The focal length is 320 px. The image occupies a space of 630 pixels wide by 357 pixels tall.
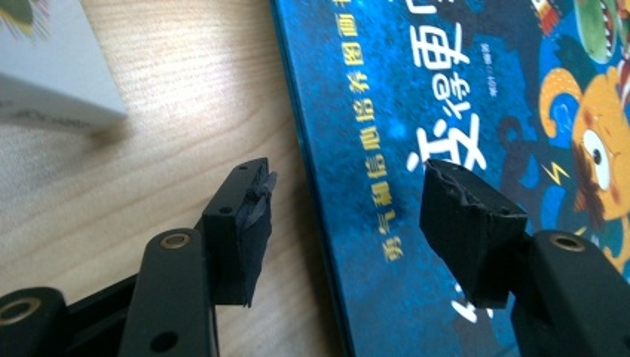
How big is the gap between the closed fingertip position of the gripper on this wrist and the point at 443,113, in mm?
44

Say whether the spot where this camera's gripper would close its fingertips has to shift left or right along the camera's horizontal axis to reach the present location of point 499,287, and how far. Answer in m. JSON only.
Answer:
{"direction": "right", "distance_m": 0.033}

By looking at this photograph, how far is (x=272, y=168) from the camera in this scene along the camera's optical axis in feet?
0.397

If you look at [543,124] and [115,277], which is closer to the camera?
[115,277]

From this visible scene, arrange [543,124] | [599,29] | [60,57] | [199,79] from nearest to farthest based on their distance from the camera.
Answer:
[60,57] → [199,79] → [543,124] → [599,29]

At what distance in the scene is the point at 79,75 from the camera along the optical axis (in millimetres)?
71

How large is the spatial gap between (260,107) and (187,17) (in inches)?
1.53

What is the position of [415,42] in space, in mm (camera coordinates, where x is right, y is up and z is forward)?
(34, 46, 110)

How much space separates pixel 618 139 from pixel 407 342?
0.608 feet

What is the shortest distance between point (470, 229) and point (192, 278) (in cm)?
6.1

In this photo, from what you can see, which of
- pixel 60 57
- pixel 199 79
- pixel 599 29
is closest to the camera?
pixel 60 57

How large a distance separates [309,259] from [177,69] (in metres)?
0.083

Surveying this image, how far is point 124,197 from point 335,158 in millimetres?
66

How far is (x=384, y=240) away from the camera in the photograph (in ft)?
0.330

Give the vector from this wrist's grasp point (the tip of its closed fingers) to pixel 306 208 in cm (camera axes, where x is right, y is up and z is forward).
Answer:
(-1.3, -1.0, 1.5)

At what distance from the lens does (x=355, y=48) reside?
3.89 inches

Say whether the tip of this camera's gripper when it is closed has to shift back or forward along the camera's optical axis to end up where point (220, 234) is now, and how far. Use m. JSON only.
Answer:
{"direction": "back", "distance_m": 0.042}

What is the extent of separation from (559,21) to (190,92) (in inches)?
7.27

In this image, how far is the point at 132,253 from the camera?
0.099m

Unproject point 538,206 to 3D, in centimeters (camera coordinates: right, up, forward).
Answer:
(10.1, -1.2, 14.5)

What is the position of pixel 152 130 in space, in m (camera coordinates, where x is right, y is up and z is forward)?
(-0.052, 0.016, 0.103)

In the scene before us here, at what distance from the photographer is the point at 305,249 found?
12.5 cm

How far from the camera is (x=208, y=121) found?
0.366 ft

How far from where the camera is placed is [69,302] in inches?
3.59

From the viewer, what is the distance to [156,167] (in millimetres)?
103

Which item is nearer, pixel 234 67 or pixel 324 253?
pixel 324 253

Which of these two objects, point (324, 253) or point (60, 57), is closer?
point (60, 57)
